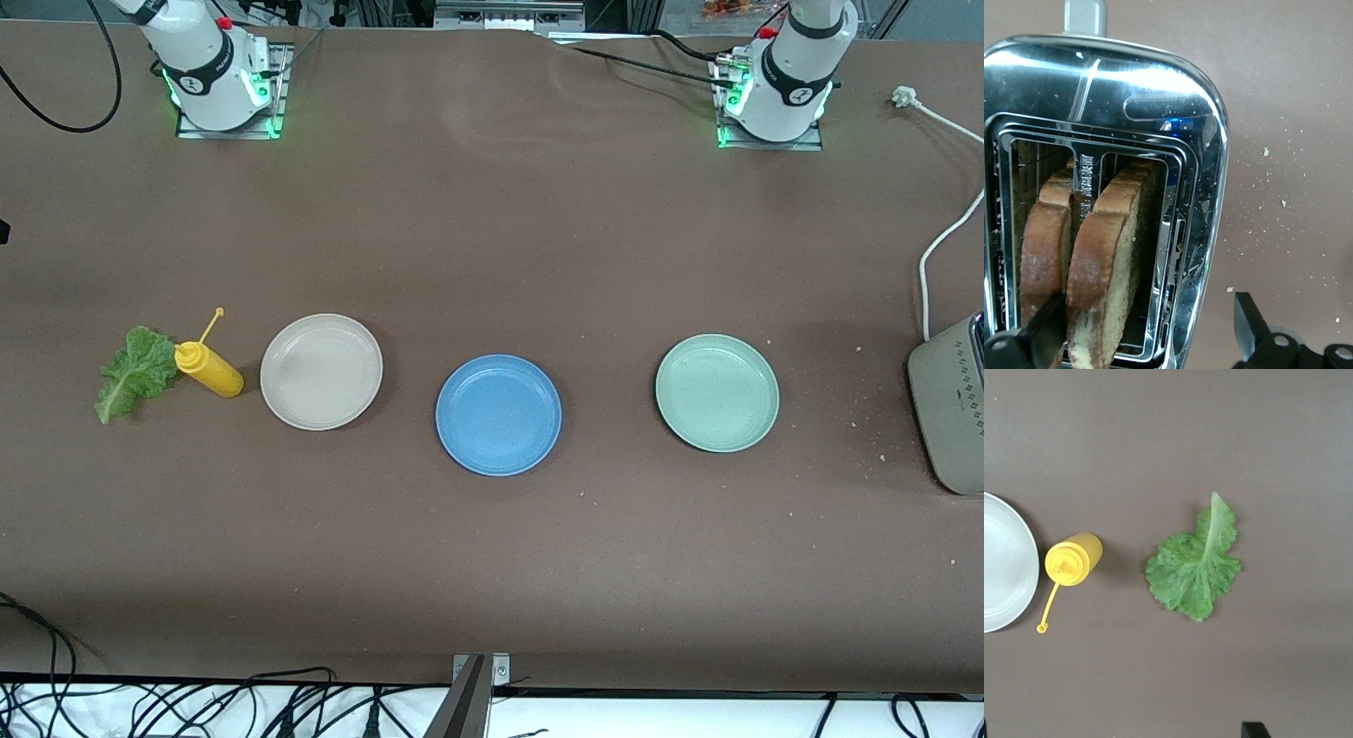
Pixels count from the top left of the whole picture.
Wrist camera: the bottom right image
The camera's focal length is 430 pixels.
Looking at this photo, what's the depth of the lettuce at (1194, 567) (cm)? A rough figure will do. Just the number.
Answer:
58
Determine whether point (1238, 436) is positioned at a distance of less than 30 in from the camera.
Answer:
Yes.
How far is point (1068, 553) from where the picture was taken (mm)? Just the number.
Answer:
442
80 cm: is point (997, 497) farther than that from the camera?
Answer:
No.
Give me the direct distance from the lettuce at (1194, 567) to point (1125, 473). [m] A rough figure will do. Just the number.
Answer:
0.16
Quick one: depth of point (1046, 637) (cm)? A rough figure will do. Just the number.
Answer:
61
